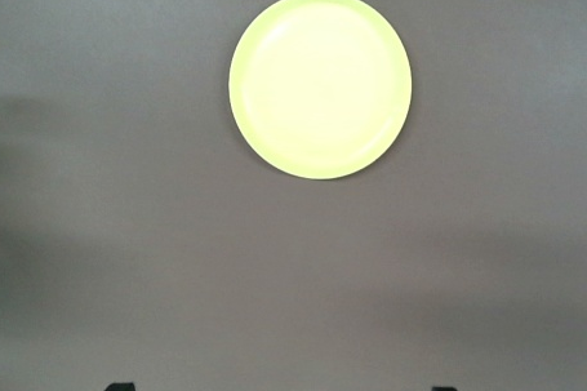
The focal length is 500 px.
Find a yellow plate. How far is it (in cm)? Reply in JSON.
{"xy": [320, 70], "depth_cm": 51.3}
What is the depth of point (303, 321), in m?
0.586
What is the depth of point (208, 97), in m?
0.528
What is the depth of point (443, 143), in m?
0.532
